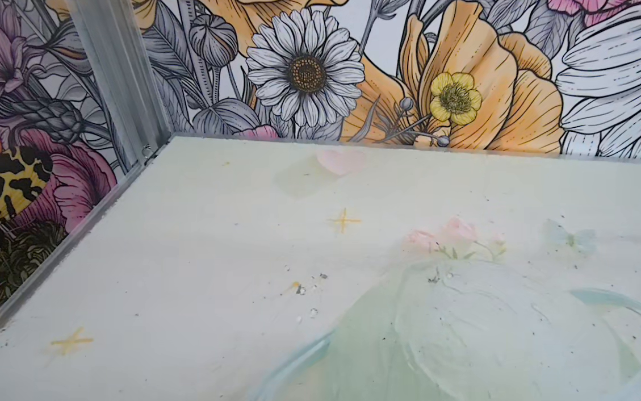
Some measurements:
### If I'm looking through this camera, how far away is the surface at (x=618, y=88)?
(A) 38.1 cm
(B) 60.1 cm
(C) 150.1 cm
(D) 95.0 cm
A

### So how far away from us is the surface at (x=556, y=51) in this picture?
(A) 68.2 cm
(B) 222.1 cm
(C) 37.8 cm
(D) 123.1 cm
C

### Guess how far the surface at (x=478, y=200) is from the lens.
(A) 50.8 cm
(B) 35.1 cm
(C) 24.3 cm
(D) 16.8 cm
B

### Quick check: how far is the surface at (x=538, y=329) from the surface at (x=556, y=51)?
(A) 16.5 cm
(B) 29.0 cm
B

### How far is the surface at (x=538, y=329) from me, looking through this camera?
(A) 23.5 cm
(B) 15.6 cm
A

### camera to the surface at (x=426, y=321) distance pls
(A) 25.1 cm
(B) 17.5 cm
A

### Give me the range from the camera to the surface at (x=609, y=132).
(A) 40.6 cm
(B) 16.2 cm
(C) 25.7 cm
A

